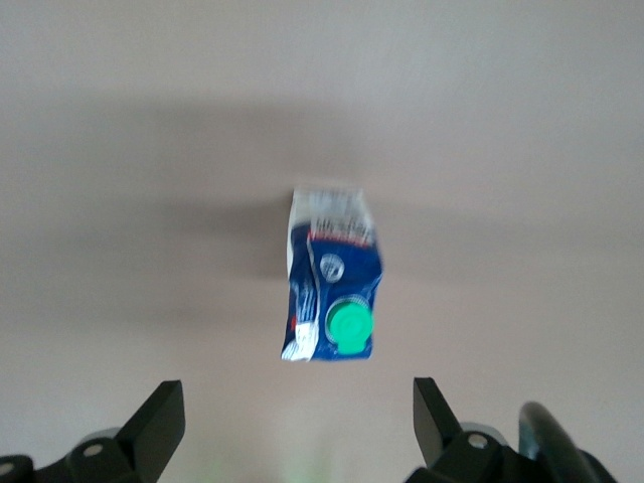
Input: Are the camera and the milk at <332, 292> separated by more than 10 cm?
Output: Yes.
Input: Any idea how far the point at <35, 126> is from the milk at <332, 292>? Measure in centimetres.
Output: They're about 35.5 cm apart.
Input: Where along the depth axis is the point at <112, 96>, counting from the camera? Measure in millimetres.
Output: That's 377 mm.
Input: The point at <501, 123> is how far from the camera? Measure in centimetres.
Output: I'd say 39.7 cm.
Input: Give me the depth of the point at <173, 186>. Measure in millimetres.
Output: Approximately 414 mm.
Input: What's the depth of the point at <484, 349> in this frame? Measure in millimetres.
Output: 511 mm or so.
